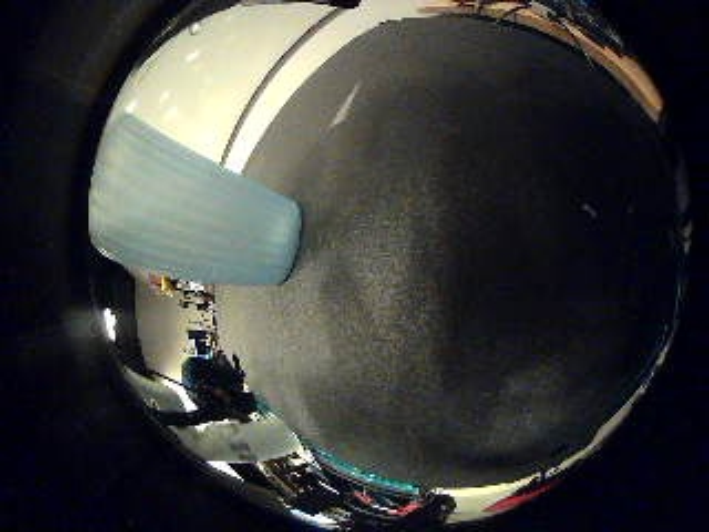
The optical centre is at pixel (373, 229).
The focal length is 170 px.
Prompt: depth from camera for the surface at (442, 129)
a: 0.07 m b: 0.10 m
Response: a: 0.07 m

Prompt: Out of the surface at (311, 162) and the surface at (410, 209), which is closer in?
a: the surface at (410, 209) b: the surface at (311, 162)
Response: a: the surface at (410, 209)

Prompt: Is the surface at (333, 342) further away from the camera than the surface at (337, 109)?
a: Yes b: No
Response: b: No

